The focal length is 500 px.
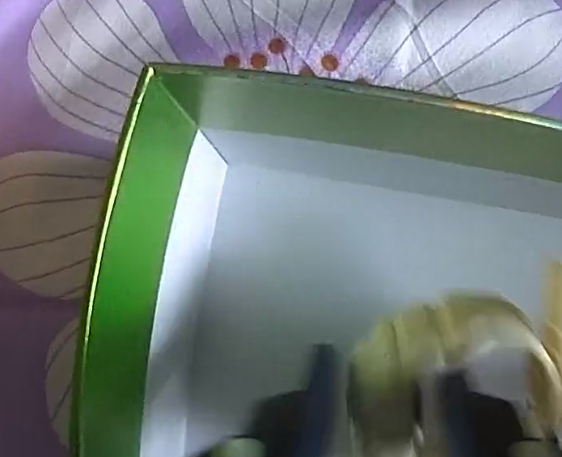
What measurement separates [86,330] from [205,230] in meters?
0.068

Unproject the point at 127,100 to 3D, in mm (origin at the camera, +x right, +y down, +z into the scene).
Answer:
(-59, -47, 178)

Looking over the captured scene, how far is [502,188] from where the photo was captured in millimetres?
130

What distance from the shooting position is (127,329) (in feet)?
0.357

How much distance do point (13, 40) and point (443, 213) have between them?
0.198 m

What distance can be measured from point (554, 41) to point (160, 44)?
0.152 meters

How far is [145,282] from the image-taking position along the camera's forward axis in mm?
116

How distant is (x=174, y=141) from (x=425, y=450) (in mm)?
93

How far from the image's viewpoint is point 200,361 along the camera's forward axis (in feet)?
0.517

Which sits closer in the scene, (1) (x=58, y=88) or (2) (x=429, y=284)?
(2) (x=429, y=284)

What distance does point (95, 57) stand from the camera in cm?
18.4

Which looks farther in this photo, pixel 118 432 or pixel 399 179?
pixel 399 179

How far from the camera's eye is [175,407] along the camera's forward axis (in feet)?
0.477

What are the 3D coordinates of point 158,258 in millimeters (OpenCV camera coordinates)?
(-31, 7, 122)

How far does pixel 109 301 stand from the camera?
0.098 meters

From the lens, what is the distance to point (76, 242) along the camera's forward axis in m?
0.172

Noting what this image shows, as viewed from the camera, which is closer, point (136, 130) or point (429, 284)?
point (136, 130)

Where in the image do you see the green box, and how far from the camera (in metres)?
(118, 235), 0.098 metres

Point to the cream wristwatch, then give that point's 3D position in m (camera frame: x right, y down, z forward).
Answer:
(387, 370), at (0.024, 0.033, 0.109)
